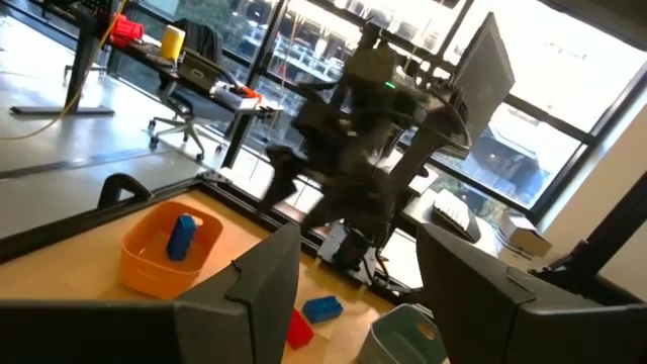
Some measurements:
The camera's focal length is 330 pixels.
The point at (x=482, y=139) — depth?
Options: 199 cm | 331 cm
331 cm
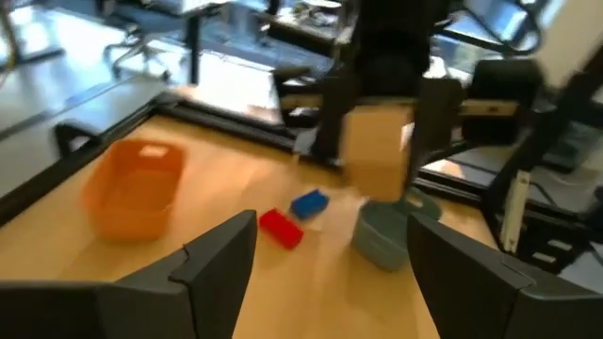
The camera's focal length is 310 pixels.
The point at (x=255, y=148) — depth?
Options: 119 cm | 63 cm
63 cm
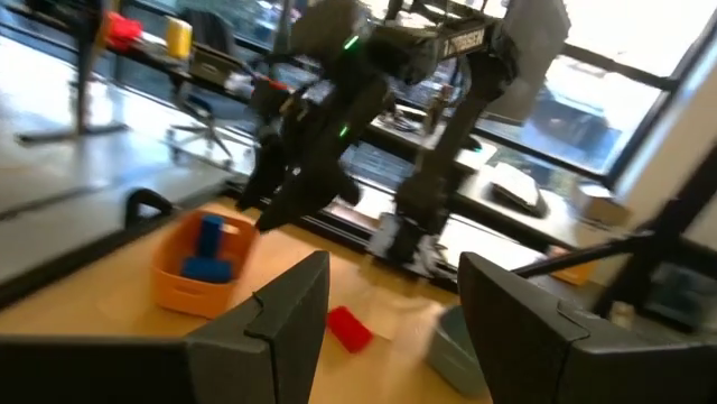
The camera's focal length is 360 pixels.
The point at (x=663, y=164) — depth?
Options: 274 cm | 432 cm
274 cm
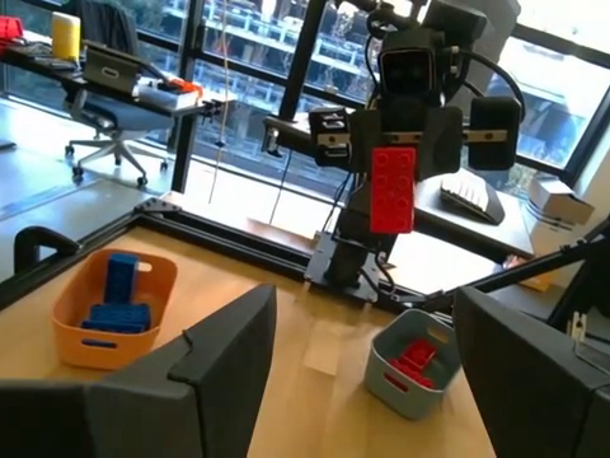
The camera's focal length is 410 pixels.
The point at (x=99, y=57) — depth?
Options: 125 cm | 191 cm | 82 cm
191 cm
